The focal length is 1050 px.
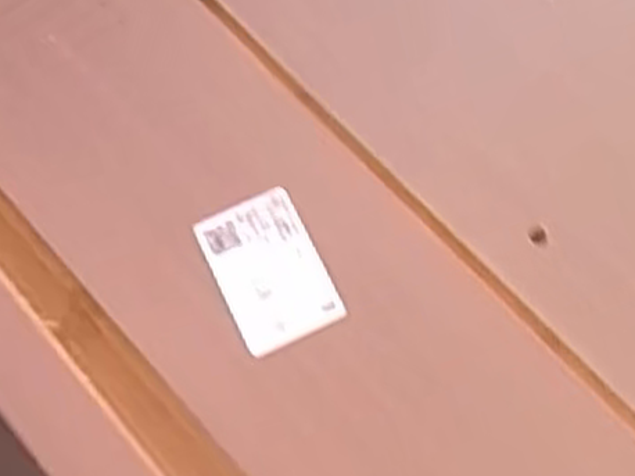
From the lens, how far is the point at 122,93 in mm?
477

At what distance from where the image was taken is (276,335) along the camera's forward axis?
418 mm

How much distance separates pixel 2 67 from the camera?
0.482m

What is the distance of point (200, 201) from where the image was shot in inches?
17.90

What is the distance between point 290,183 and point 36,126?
11.9 cm

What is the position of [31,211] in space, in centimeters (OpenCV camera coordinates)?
(-12.3, -1.2, 46.2)

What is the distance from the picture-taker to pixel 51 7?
1.605 ft

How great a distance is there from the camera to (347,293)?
1.393ft

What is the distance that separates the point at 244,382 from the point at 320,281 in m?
0.051

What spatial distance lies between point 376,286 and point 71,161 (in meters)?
0.151

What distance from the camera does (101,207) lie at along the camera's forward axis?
46.1cm

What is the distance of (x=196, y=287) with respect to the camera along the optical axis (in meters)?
0.439

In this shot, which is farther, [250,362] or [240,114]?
[240,114]

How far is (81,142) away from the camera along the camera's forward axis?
18.66 inches

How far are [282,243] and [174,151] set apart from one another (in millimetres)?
71

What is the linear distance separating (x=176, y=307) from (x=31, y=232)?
0.240ft

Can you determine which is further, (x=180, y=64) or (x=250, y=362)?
(x=180, y=64)

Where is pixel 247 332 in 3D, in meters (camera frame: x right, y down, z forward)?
(-0.028, 0.037, 0.419)

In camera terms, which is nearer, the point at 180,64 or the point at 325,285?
the point at 325,285

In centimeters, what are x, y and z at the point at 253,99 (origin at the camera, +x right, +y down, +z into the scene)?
(-2.8, -6.2, 46.9)

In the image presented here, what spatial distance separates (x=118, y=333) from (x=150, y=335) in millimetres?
14
